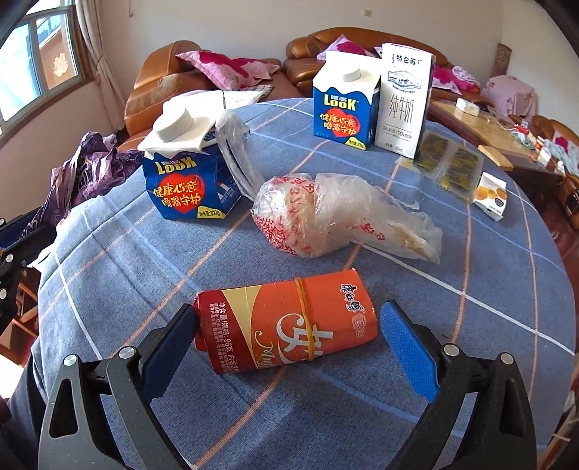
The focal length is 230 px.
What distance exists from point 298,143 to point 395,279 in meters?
0.189

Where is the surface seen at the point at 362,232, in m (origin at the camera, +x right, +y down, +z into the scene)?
(0.042, -0.002, 0.128)

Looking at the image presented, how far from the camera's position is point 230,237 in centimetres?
17.0

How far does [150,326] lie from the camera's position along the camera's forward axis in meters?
0.124

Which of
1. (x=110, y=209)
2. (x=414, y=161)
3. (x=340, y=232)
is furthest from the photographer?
(x=414, y=161)

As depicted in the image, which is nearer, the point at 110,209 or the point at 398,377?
the point at 398,377

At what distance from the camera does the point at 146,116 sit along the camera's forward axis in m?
0.911

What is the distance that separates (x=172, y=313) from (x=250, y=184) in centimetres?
10.1

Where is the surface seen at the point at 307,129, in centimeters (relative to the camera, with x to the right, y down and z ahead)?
(2.4, -13.8, 27.9)

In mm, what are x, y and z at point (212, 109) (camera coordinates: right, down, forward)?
(-54, -90, 140)

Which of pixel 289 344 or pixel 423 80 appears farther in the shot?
pixel 423 80

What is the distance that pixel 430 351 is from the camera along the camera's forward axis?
63 millimetres

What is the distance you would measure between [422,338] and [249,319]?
7.8cm

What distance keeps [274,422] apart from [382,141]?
283 mm

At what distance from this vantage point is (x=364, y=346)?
11.4cm

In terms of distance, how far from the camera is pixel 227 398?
0.098 m

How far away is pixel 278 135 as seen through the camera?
10.55 inches

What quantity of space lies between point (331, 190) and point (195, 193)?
10.0 cm

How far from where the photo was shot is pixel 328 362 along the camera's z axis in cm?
11.0

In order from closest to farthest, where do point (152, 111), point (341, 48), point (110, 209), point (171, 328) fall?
1. point (171, 328)
2. point (110, 209)
3. point (152, 111)
4. point (341, 48)

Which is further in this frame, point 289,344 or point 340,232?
point 340,232

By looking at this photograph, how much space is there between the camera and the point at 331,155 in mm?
238

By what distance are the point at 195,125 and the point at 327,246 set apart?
4.69 inches
